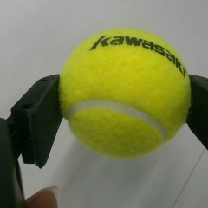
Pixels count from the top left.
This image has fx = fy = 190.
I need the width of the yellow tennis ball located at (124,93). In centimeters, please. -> 6.6 cm
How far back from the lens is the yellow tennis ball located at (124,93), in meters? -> 0.081 m
